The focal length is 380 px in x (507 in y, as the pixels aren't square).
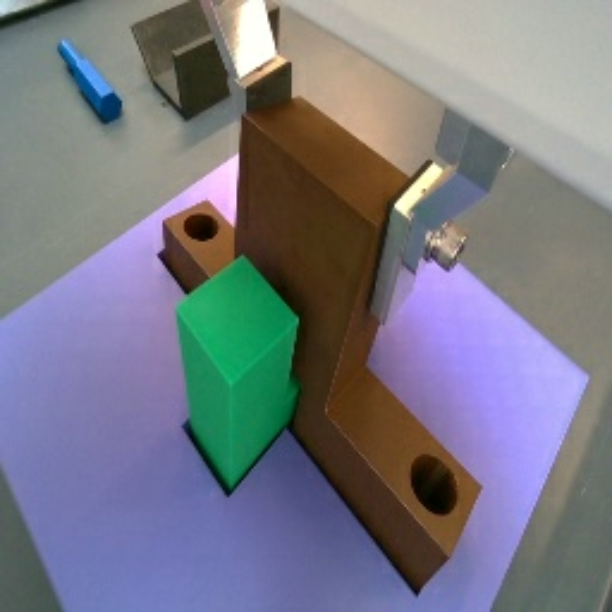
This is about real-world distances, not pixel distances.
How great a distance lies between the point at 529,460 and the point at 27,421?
0.233 meters

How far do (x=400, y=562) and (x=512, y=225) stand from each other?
259 millimetres

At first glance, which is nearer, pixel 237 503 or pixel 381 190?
pixel 381 190

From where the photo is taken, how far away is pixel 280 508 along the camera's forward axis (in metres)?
0.159

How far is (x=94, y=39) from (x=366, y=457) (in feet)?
1.500

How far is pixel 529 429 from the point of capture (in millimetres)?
183

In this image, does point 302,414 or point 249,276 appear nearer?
point 249,276

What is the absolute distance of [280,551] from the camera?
0.498ft

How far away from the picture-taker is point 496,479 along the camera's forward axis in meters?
0.171

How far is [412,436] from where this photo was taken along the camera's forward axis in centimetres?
16.4

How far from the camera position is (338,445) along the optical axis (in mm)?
164

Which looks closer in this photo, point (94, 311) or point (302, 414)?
point (302, 414)

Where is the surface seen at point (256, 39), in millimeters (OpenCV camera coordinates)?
(-16, -76, 139)

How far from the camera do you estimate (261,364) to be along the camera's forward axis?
125 mm

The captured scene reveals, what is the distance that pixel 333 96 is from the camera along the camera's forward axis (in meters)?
0.393

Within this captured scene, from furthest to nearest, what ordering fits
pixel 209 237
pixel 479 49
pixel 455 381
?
pixel 209 237 > pixel 455 381 > pixel 479 49

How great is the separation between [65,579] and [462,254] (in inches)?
11.76

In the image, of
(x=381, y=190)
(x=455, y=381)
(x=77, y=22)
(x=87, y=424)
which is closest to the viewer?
(x=381, y=190)

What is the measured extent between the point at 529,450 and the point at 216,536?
148 mm

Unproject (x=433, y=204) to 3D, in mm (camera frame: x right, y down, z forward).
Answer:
(37, -22, 102)

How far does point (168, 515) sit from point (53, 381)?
0.252 feet

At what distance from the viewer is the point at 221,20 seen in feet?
0.428

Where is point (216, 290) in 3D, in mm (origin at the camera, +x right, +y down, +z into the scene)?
(-29, -5, 132)
